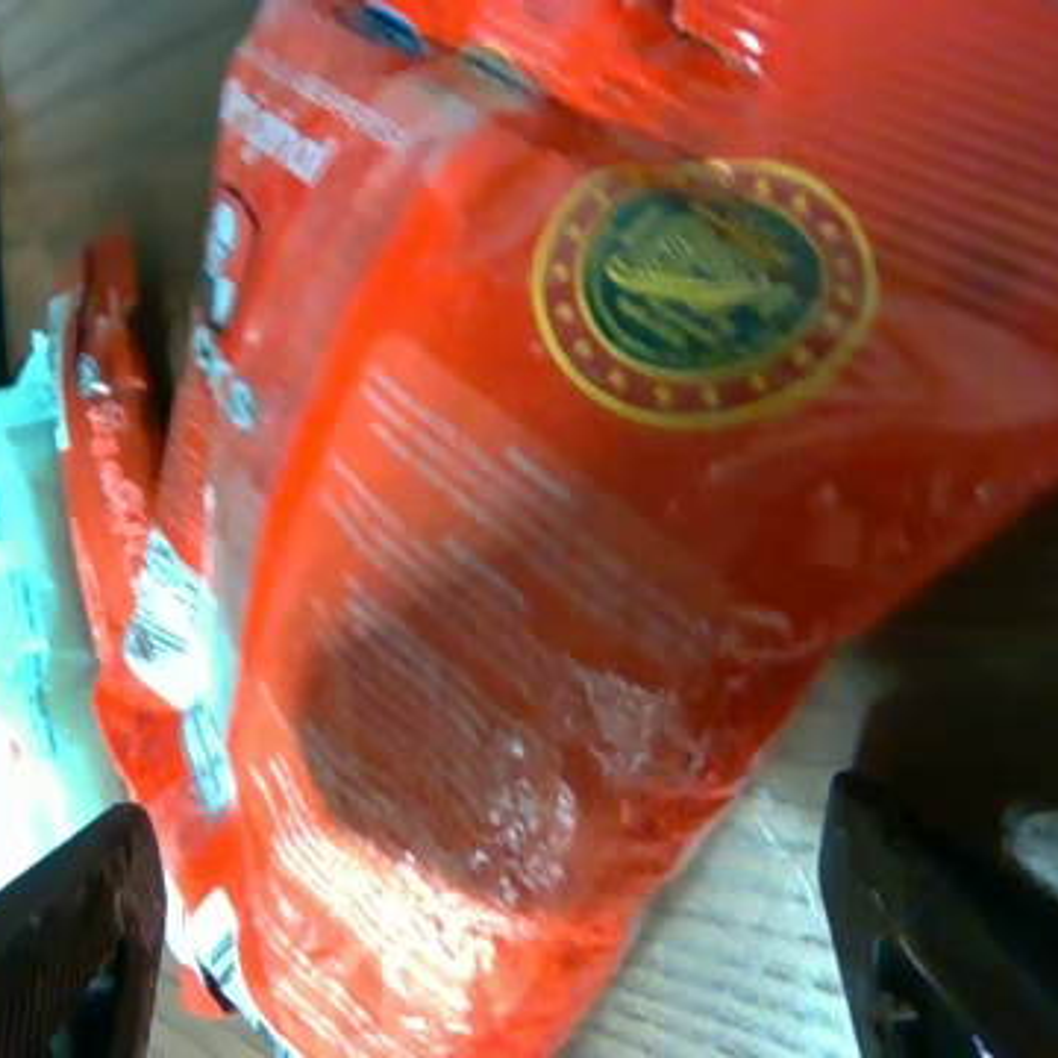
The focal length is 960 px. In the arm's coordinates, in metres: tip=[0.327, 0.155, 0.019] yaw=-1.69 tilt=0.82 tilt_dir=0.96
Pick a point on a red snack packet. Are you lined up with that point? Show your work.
Red snack packet: at (674, 333)
Where the gripper would land if it went straight down: (465, 875)
Offset right in the image ≈ 0.020 m
Offset up in the image ≈ 0.052 m
Image right, in the arm's axes = (cos(yaw), sin(yaw)) = (cos(-1.69), sin(-1.69)) = (-0.119, -0.993)
Image up, in the arm's axes = (-sin(yaw), cos(yaw)) = (0.993, -0.119)
Move = offset right × image right + offset up × image up = 0.020 × (-0.119, -0.993) + 0.052 × (0.993, -0.119) = (0.049, -0.026) m
New position = tip + move = (0.327, 0.155) + (0.049, -0.026) = (0.376, 0.129) m
Length of the move = √(0.049² + (-0.026)²) = 0.055 m
Lined up (within 0.02 m)? 0.055 ≥ 0.02, so no
